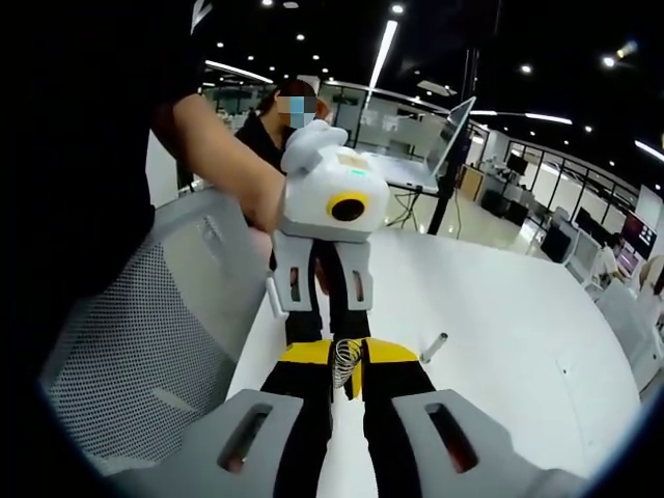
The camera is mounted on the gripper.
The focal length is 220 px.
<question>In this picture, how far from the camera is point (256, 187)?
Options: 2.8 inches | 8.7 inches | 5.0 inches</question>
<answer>8.7 inches</answer>
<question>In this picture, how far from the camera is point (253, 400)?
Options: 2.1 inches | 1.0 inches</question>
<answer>2.1 inches</answer>
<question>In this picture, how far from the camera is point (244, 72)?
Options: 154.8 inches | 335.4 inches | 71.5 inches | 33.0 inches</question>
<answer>154.8 inches</answer>
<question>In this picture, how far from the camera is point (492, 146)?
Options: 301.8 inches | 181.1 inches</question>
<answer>181.1 inches</answer>
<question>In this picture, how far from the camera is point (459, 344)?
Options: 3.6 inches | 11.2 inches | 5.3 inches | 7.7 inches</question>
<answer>11.2 inches</answer>
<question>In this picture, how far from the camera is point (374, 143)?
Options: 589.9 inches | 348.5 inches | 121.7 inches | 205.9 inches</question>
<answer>205.9 inches</answer>
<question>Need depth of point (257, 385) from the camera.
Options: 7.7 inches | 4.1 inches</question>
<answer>7.7 inches</answer>
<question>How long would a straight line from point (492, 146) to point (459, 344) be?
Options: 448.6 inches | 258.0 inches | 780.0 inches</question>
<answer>258.0 inches</answer>
